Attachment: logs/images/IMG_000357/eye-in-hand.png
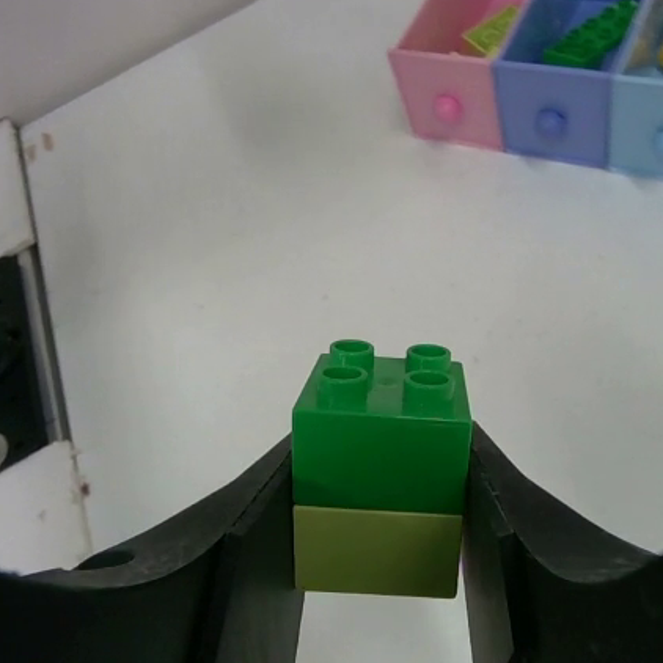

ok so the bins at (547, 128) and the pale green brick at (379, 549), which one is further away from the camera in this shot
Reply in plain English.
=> My answer is the bins.
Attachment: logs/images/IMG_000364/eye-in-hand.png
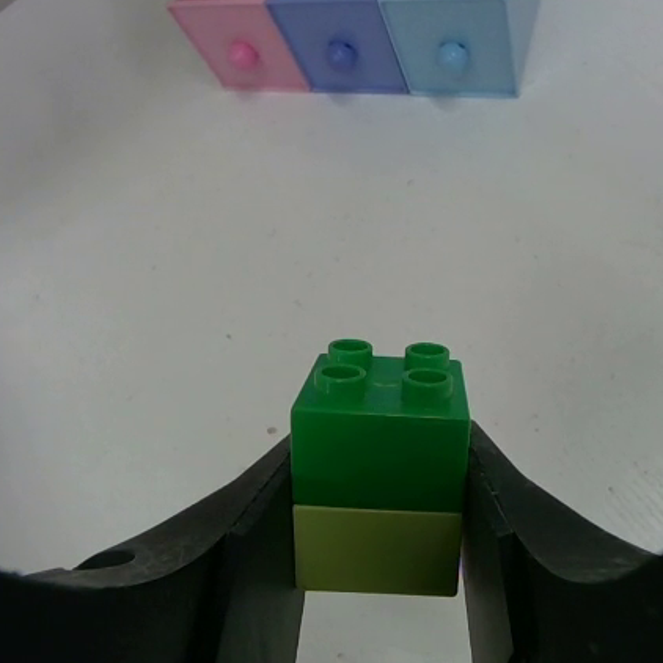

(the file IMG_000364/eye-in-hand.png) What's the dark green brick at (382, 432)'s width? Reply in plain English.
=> Somewhere near 1.2 inches.
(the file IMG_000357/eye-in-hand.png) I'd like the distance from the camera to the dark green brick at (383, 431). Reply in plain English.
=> Close to 4.3 inches.
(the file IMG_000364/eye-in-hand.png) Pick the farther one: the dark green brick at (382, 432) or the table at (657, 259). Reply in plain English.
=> The table, by depth.
